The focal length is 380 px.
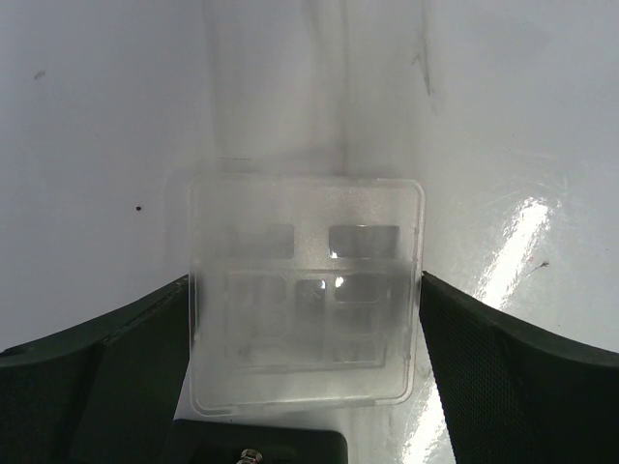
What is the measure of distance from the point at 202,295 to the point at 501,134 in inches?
5.50

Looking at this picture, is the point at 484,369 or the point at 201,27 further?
the point at 201,27

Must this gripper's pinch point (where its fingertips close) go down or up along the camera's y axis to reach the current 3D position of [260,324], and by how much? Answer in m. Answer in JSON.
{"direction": "down", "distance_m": 0.022}

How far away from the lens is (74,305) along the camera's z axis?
0.172 meters

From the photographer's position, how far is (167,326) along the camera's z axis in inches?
4.65

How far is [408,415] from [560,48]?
0.526ft

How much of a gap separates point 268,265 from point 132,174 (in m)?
0.070

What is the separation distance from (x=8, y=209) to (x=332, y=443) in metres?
0.177

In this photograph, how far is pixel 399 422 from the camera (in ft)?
0.549

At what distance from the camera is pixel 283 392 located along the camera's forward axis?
0.557ft

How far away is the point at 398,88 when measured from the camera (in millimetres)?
147

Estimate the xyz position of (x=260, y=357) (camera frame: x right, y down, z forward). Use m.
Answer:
(-0.022, 0.055, 0.168)

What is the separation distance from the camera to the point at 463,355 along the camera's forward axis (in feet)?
0.340

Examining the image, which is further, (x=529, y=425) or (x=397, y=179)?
(x=397, y=179)

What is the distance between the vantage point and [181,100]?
0.155m

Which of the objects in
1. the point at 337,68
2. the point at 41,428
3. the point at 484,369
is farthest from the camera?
the point at 337,68

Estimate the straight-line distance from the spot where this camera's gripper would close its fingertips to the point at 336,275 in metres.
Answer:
0.020

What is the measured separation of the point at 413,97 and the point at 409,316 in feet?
0.293

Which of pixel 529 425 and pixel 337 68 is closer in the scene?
pixel 529 425

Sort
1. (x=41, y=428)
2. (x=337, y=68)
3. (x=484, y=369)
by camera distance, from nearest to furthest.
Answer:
(x=41, y=428), (x=484, y=369), (x=337, y=68)

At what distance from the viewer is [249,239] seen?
0.161 meters

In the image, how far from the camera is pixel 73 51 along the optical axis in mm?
155

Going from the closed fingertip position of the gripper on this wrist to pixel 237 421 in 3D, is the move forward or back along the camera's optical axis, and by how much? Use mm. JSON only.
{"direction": "forward", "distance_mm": 23}

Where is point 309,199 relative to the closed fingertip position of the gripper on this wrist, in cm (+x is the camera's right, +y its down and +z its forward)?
(0.6, -3.2, 0.7)

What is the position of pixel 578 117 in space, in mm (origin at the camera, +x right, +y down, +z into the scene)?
(103, -45, 143)

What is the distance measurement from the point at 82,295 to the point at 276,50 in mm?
136

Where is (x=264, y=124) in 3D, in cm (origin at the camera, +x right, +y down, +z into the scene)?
(-1.8, -4.4, 15.3)
